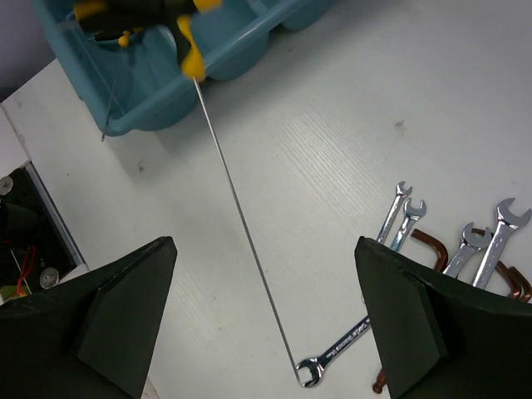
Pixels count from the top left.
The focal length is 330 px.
In order to align with the silver wrench located at [509, 222], should the arm translate left or right? Answer: Right, judging by the image.
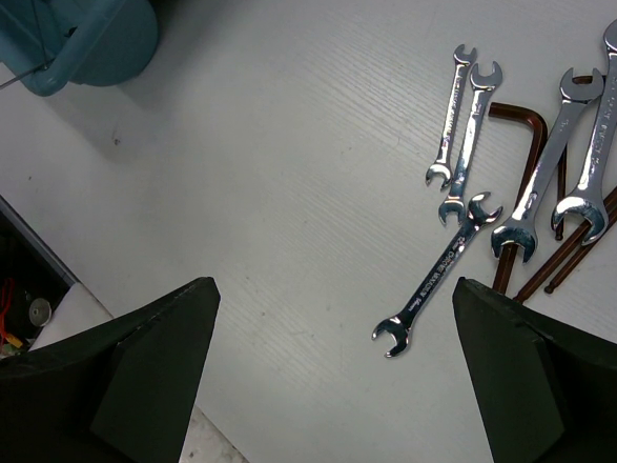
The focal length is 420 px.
In order to align with the silver wrench located at [397, 325], should the arm translate left or right? Answer: Right, judging by the image.
